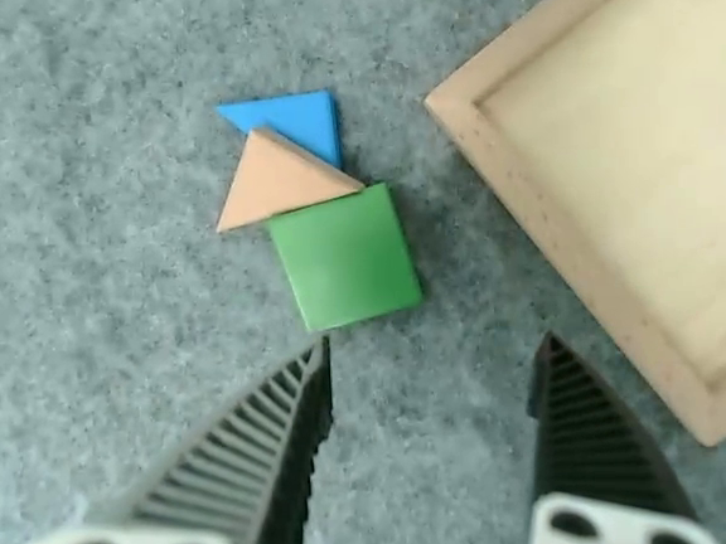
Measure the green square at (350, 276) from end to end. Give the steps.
Physical size ≈ 3.1 cm
Opposite edges: (326, 203), (364, 317)
Size in pixels = sqrt((364 - 326)^2 + (317 - 203)^2) = 120 px
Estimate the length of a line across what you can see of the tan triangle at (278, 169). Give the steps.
Physical size ≈ 2.1 cm
Opposite edges: (266, 128), (290, 209)
Size in pixels = sqrt((290 - 266)^2 + (209 - 128)^2) = 84 px
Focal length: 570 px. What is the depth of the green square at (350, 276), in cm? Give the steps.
Depth = focal length * physical size / size in pixels = 570 * 3.1 / 120 = 14.7 cm
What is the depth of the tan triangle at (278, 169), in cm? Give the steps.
Depth = focal length * physical size / size in pixels = 570 * 2.1 / 84 = 14.2 cm
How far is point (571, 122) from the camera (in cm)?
14.5
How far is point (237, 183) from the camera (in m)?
0.15
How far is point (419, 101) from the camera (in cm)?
15.3
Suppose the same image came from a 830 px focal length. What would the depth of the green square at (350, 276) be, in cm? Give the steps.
Depth = focal length * physical size / size in pixels = 830 * 3.1 / 120 = 21.4 cm
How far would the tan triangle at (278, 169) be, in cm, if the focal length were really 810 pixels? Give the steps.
Depth = focal length * physical size / size in pixels = 810 * 2.1 / 84 = 20.2 cm
